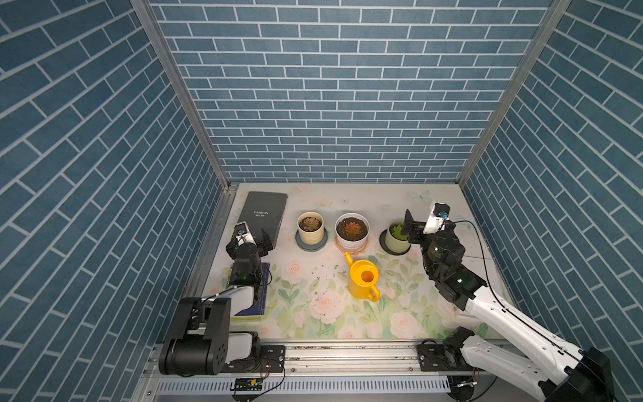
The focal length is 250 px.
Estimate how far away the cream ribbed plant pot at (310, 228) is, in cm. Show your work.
Edge pixels: (298, 228), (323, 228)
True size ≈ 10.0 cm
Size in pixels = 323 − 298 = 25 px
Depth = focal length × true size ÷ size in pixels = 250 × 10.0 ÷ 25 = 100.0 cm
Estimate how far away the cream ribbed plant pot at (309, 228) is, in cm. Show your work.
Edge pixels: (309, 211), (309, 245)
True size ≈ 13.4 cm
Size in pixels = 245 − 211 = 34 px
Depth = focal length × true size ÷ size in pixels = 250 × 13.4 ÷ 34 = 98.5 cm
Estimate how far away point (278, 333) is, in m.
0.80
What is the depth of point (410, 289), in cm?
89.3
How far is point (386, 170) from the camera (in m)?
1.21
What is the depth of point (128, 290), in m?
0.67
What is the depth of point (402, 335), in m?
0.80
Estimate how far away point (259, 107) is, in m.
0.96
